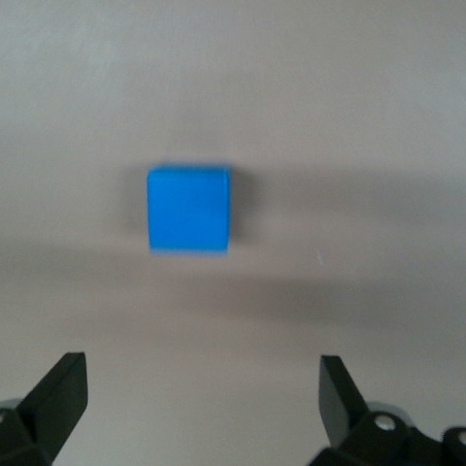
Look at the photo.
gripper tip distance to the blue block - 0.105 m.
